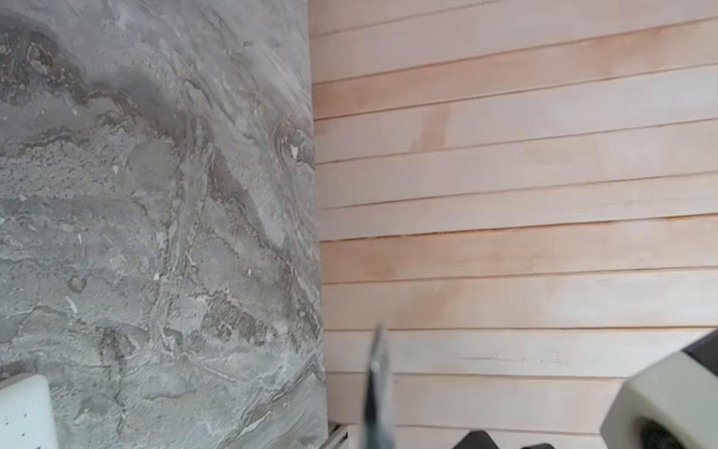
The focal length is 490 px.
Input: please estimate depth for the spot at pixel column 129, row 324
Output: 374 millimeters
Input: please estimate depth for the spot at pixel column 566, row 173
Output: 689 millimeters
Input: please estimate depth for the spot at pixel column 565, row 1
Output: 688 millimeters
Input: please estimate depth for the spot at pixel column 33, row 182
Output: 310 millimeters
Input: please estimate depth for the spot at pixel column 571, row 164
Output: 688 millimeters
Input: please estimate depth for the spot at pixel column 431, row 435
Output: 752 millimeters
